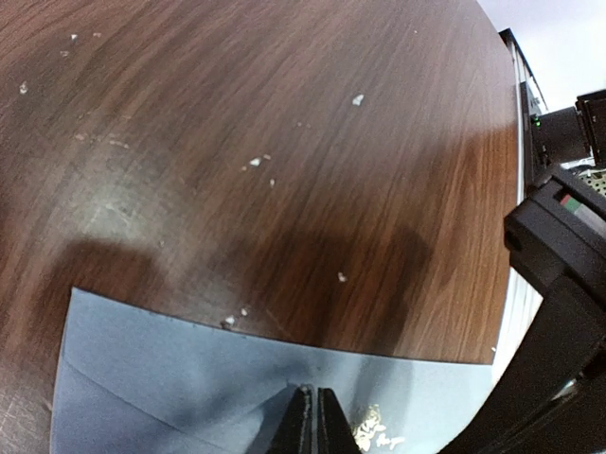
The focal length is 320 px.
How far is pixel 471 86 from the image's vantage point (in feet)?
0.704

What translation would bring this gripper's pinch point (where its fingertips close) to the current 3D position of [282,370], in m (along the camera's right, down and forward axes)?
(-0.010, -0.011, 0.001)

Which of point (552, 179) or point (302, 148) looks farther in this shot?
point (302, 148)

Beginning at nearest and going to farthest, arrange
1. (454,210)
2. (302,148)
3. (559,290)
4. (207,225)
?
(559,290) → (207,225) → (302,148) → (454,210)

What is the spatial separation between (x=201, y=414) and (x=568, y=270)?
4.15 inches

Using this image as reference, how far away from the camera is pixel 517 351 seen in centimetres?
6.4

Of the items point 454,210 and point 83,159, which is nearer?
point 83,159

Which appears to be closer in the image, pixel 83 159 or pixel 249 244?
pixel 83 159

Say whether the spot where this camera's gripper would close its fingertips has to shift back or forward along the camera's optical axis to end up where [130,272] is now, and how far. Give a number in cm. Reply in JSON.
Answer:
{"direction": "back", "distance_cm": 2.0}

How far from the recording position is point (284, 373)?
0.094m

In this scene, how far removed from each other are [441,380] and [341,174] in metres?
0.117

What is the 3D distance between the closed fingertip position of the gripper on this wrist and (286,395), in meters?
0.009

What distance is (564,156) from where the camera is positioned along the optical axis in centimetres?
27.4

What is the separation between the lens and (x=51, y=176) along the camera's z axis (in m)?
0.062

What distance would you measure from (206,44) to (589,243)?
12.9 centimetres

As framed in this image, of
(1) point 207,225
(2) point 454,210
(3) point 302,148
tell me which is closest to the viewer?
(1) point 207,225

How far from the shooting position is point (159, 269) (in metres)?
0.077

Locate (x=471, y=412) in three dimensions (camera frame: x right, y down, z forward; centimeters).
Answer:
(10.3, 11.3, 16.6)

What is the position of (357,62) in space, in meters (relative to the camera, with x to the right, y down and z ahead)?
(0.022, -0.081, 0.133)

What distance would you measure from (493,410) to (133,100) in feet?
0.415

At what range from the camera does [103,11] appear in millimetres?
69

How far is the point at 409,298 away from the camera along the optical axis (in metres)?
0.135

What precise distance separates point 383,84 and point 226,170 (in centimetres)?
9.6

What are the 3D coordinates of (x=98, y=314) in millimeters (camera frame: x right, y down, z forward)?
(-53, 19, 65)

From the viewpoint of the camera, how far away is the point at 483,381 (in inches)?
6.95

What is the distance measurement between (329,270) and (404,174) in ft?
0.208

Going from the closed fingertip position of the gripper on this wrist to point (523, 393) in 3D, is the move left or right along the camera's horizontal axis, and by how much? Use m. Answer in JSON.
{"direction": "right", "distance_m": 0.049}
